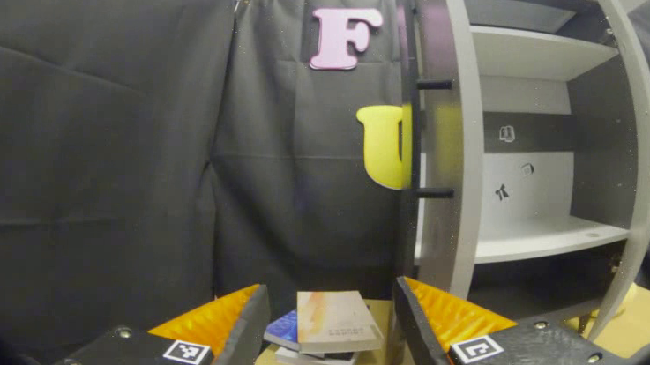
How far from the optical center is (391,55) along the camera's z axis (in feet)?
3.300

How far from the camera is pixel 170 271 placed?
798 millimetres

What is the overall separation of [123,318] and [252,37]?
132.5cm

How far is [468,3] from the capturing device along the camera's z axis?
51.8 cm

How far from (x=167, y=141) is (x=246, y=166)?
1.082 feet

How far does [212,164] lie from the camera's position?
3.462ft

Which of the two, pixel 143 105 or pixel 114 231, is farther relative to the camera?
pixel 143 105

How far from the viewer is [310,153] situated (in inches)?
40.68

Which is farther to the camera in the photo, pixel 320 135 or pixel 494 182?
pixel 320 135

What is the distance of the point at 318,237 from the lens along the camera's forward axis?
1029 millimetres

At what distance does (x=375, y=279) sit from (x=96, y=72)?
1173mm

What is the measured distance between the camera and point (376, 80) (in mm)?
998

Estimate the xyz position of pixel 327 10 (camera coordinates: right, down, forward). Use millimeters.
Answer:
(13, -872, 1045)

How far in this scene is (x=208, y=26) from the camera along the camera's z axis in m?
0.921

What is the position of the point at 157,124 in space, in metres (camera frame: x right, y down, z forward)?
(-0.524, -0.186, 0.750)

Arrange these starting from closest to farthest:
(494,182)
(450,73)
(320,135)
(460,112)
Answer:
(460,112), (450,73), (494,182), (320,135)

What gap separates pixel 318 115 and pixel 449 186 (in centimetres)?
85.4

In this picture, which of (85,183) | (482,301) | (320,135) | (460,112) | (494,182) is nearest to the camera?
(460,112)

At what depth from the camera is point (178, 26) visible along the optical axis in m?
0.761

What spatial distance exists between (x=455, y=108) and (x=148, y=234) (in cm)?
86.0

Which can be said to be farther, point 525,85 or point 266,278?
point 266,278

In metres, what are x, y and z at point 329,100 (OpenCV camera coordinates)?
(0.017, -0.351, 1.030)

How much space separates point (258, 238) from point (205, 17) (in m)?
1.043
